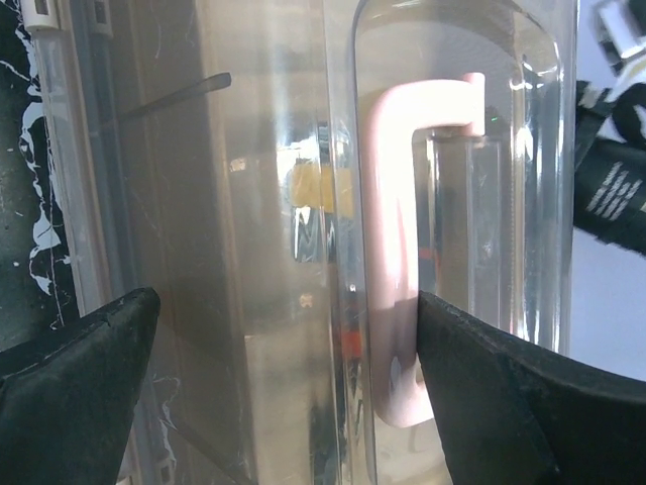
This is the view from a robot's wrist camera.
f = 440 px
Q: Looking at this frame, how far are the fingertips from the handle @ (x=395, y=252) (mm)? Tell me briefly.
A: Straight-line range from the fingertips to the handle @ (x=395, y=252): 41 millimeters.
